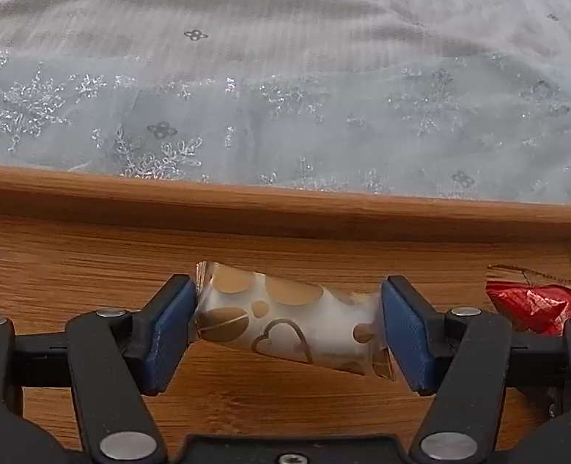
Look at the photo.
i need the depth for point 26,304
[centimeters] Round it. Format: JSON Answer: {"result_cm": 17}
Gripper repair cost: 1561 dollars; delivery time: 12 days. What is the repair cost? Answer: 1561 dollars
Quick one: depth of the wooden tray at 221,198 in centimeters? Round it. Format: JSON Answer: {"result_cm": 20}
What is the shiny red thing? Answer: A wrapped item, maybe a candy
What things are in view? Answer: Two wrapped items, a wooden tray, fabric, gripper
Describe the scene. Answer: A black gripper with blue pads is around a white wrapped item with gold spots and a heart outline, over a wooden tray. A shiny red wrapped item is partly visible at the right. Pale fabric with glittery snowflake-like patterns lies behind the tray.
